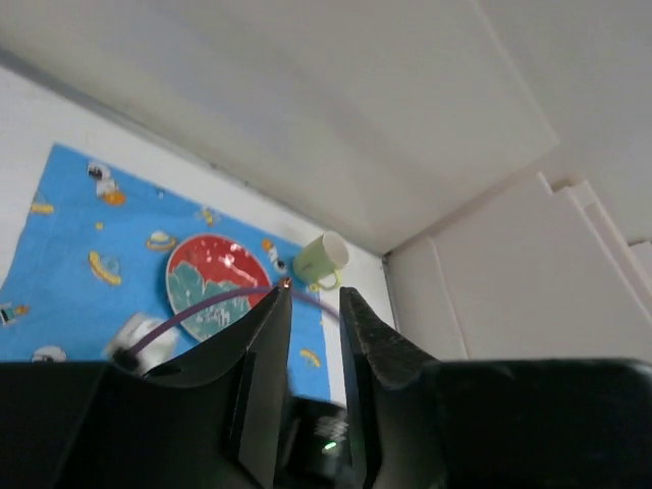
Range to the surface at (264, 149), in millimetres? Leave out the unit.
846

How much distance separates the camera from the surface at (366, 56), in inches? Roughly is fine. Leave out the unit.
28

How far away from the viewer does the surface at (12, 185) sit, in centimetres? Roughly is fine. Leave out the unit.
53

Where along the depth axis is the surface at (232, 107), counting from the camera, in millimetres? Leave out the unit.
755

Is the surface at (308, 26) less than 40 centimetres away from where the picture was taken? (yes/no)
No

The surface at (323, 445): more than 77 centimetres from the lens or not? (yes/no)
No

